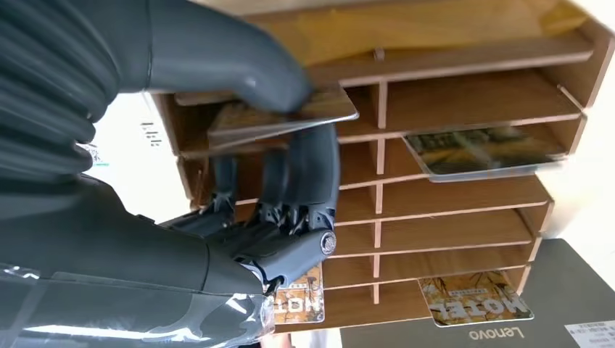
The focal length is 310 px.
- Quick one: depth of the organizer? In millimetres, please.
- 197 mm.
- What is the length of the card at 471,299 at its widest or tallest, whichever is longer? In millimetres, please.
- 52 mm.
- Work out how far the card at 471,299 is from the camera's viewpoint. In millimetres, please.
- 182 mm.
